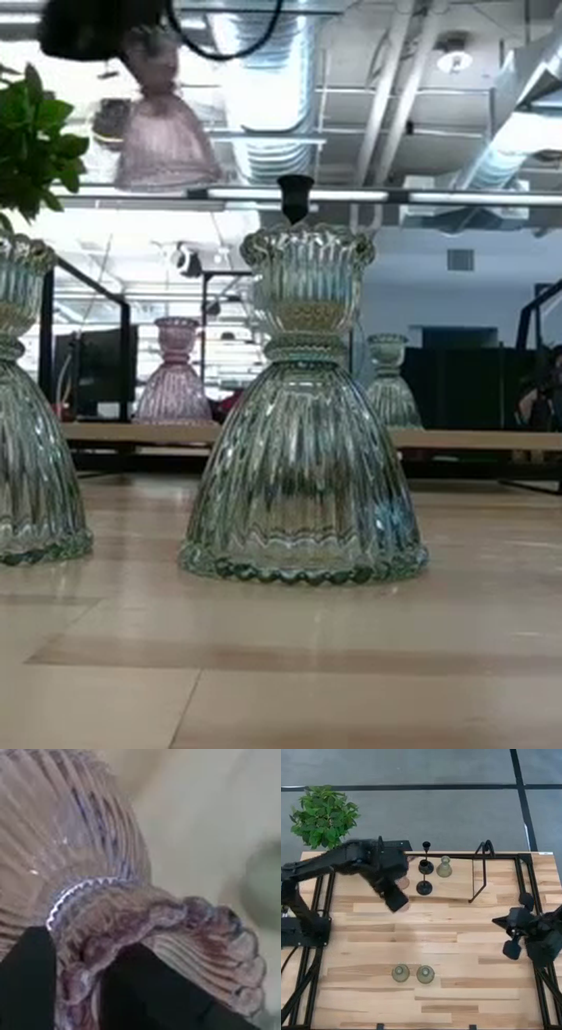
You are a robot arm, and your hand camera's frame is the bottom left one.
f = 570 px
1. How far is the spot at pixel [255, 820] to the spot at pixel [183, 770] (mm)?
64
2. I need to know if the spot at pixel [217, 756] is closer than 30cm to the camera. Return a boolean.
False
